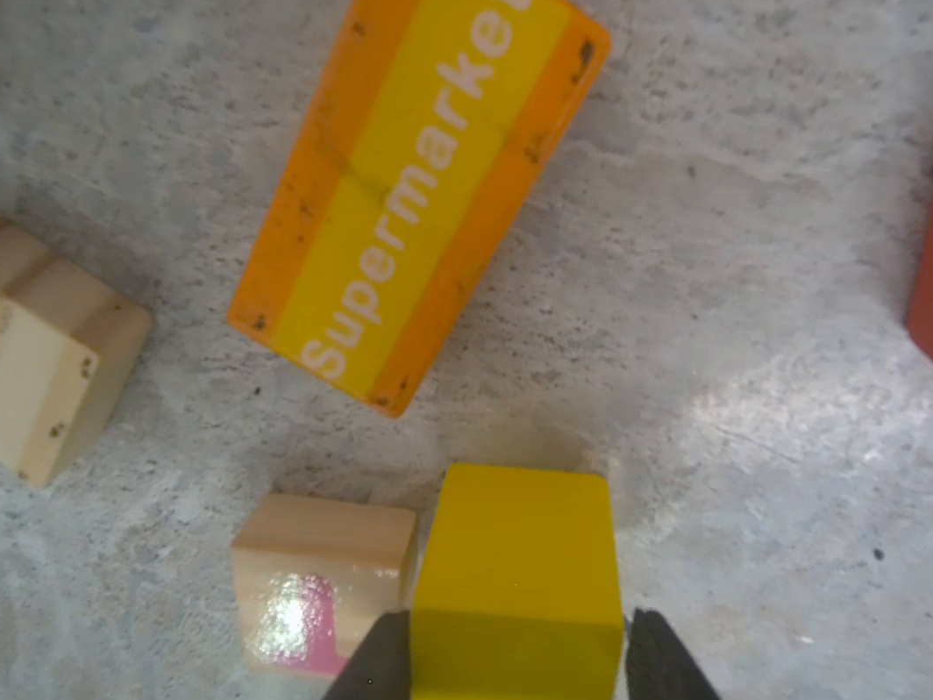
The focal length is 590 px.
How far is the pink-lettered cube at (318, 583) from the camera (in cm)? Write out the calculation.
Physical size ≈ 3.1 cm
Edge pixels: (308, 675), (328, 499)
Size in pixels = √((328 - 308)² + (675 - 499)²) = 177 px
Depth = focal length · physical size / size in pixels = 590 · 3.1 / 177 = 10.3 cm
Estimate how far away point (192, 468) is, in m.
0.11
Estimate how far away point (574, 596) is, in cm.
8.4
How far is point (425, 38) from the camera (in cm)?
6.8
